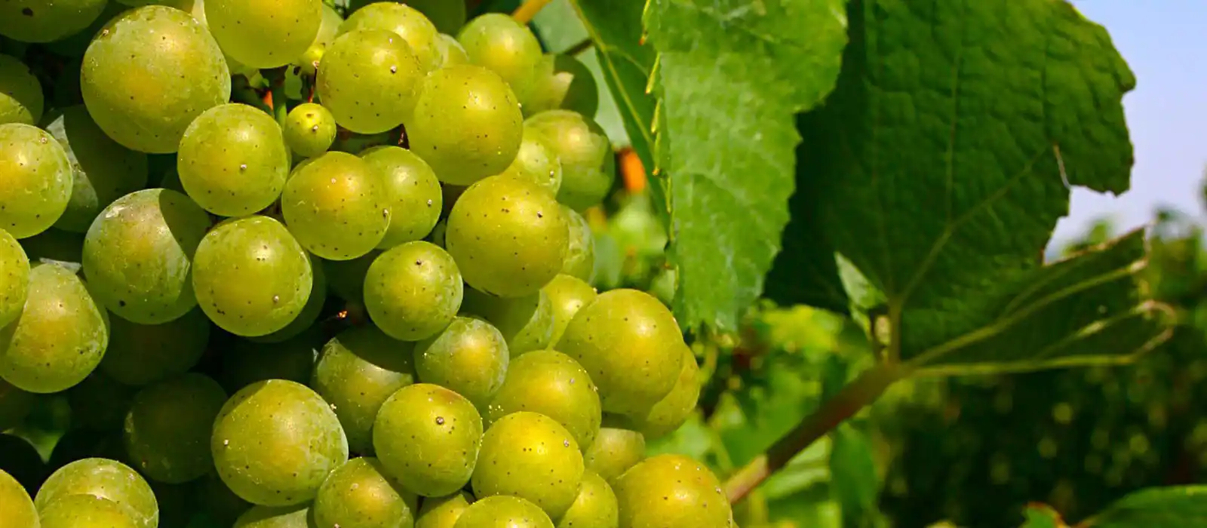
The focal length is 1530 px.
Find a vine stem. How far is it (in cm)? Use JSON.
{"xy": [814, 428], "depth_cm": 23.8}
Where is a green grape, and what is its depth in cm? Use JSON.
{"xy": [277, 443], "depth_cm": 14.8}
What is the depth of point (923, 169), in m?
0.230
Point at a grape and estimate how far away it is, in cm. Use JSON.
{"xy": [152, 78], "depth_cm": 14.4}
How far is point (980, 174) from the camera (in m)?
0.227
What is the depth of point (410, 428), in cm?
15.1
